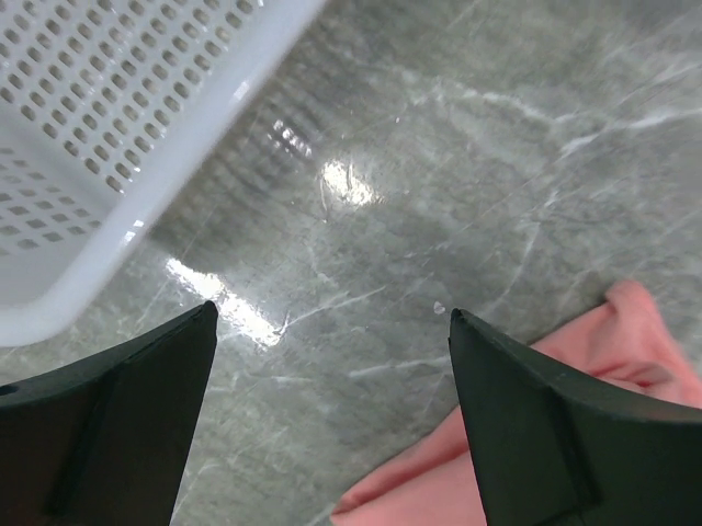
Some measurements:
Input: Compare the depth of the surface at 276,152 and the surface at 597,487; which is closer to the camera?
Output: That would be the surface at 597,487.
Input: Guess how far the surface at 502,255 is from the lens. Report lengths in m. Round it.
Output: Estimated at 0.25m.
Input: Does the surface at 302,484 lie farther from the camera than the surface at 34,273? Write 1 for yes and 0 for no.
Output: 1
